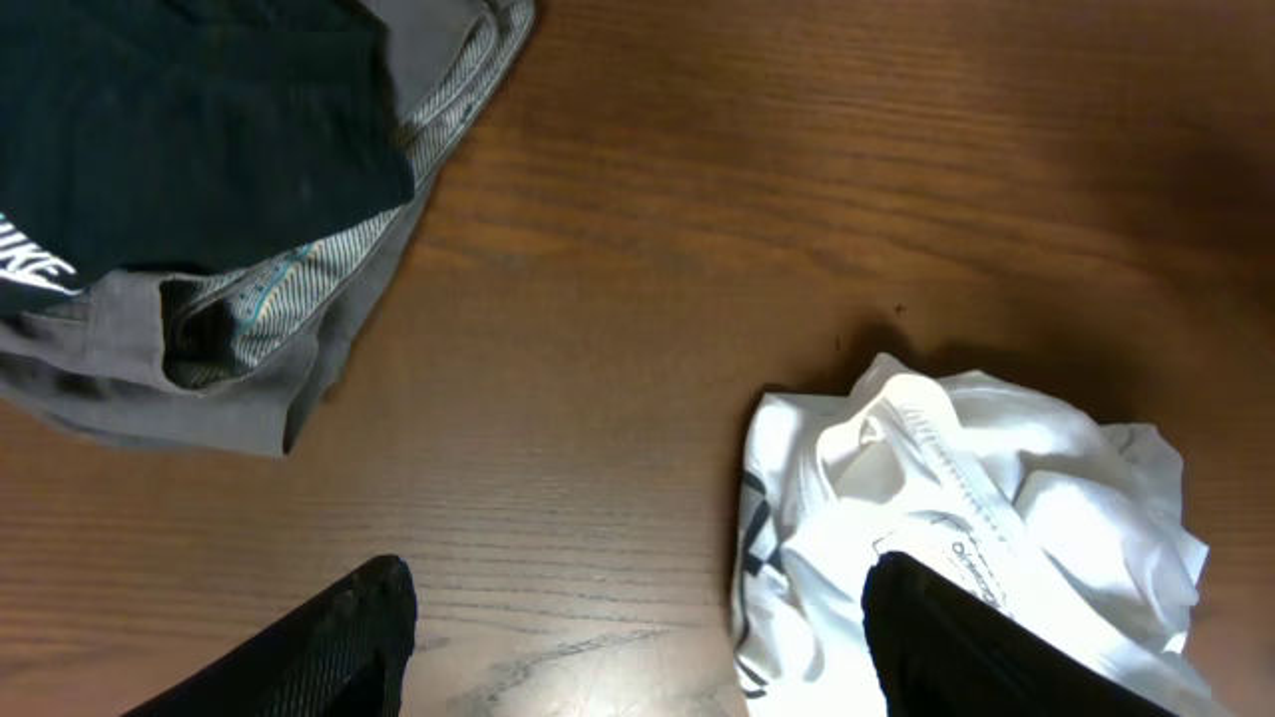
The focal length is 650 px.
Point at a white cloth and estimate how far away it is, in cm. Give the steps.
Position in the image: (953, 469)
Edge pixels: (739, 536), (1189, 534)
Size in pixels = √((1189 - 739)² + (536 - 534)²) = 450 px
Actual size ≈ 19.8 cm
Depth = focal length · actual size / size in pixels = 650 · 19.8 / 450 = 28.6 cm
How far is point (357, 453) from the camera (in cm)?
31.0
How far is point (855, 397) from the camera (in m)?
0.30
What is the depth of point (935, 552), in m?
0.27
